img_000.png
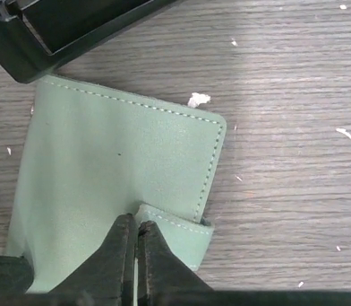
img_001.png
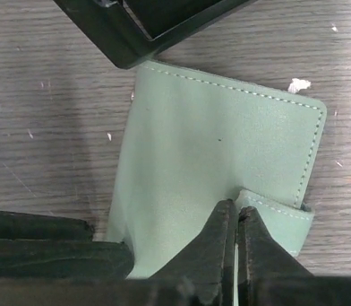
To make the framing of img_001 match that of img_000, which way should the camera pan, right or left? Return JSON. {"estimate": "right"}
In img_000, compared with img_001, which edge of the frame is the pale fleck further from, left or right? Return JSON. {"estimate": "right"}
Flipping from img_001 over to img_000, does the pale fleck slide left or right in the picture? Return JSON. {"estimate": "left"}
